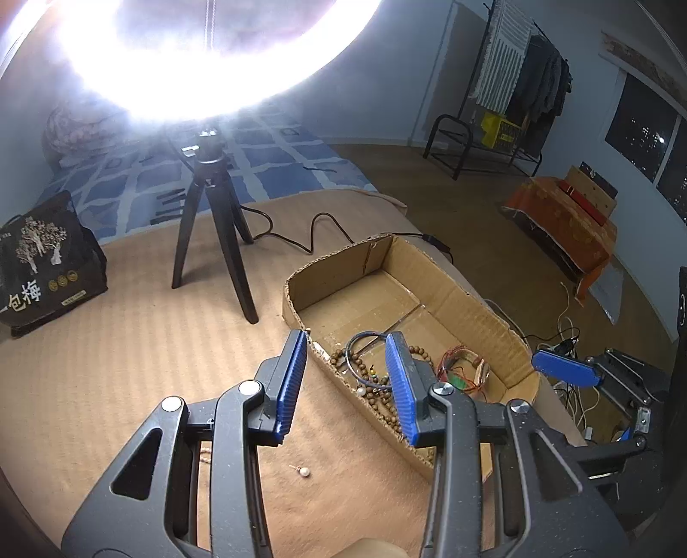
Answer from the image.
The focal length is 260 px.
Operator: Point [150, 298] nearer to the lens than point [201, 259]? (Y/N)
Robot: Y
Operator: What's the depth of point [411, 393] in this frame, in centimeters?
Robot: ~7.7 cm
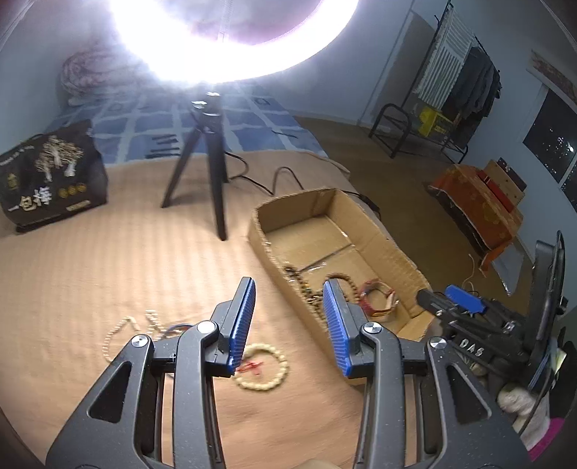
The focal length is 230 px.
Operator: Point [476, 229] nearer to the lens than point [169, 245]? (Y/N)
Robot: N
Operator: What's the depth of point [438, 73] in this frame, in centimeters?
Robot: ~112.3 cm
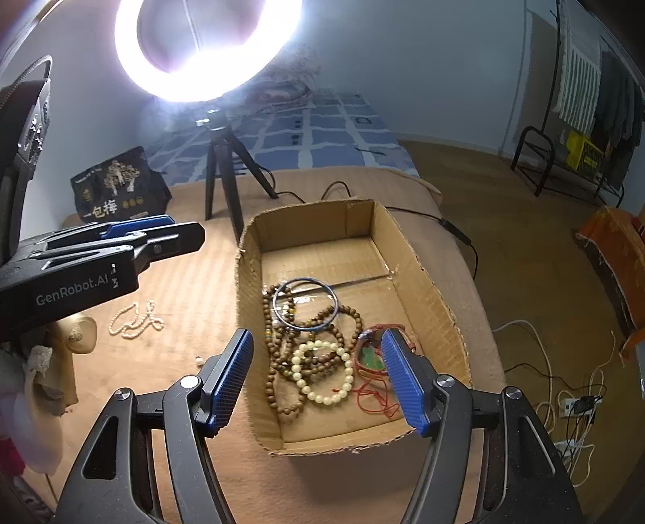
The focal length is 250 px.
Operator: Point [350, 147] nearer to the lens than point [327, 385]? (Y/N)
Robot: N
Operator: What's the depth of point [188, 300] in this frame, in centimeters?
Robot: ~29.0 cm
